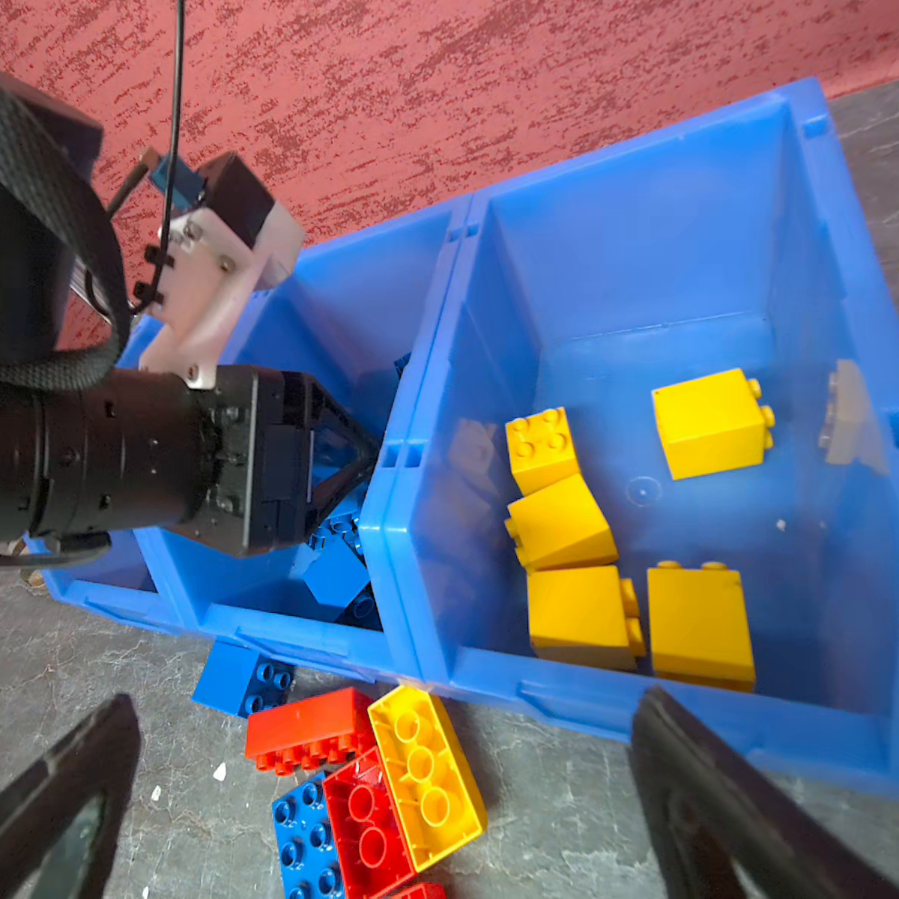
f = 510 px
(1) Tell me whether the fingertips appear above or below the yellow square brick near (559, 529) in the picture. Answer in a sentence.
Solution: The fingertips appear below the yellow square brick near (559, 529) in the picture.
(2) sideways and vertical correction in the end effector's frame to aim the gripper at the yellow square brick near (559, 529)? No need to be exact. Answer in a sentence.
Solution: The in-plane displacement from the gripper axis to the yellow square brick near (559, 529) amounts to 8 cm to the right and 5 cm down.
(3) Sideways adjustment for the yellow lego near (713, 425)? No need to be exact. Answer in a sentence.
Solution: Measured sideways from the fingers, the position of the yellow lego near (713, 425) is 15 cm to the right.
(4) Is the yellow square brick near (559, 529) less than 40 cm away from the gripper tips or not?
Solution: Yep.
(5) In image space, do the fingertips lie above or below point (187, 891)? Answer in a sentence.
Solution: In the picture, the fingertips are above point (187, 891).
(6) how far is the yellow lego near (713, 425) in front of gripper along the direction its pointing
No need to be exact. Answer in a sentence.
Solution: The axial distance from the jaws to the yellow lego near (713, 425) is 15 cm.
